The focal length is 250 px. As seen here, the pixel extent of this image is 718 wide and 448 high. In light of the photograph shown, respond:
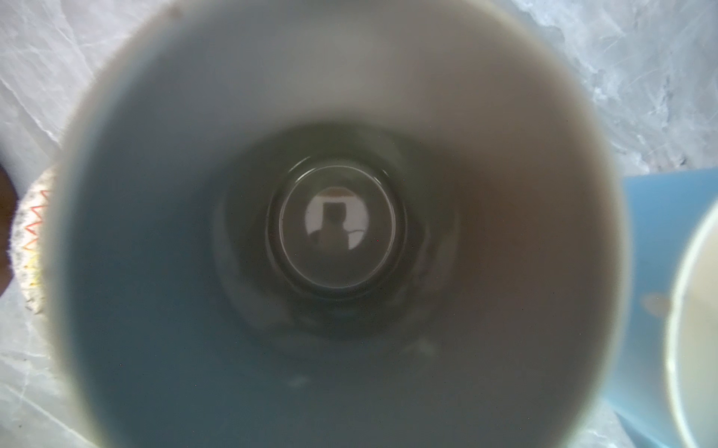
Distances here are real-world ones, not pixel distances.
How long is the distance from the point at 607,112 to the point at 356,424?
0.836 feet

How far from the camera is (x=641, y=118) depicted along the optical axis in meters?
0.19

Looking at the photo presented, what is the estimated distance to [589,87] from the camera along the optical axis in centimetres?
18.1

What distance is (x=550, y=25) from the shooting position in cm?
17.5

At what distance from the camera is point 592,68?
0.18 meters

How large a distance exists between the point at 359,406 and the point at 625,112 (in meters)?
0.27

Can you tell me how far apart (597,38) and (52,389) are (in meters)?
0.40

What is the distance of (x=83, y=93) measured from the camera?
0.13 metres

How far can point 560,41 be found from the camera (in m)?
0.18

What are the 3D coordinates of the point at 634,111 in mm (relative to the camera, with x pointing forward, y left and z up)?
(189, -213, 74)

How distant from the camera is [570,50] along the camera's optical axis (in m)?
0.18

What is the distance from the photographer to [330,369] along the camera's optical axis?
92mm

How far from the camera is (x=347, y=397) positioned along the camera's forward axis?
7.1cm

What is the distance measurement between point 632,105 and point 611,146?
0.112ft

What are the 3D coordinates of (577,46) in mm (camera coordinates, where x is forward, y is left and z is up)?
(179, -162, 114)

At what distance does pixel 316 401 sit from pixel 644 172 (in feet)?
0.91

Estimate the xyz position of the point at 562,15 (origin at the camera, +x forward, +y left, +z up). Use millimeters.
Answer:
(176, -148, 132)
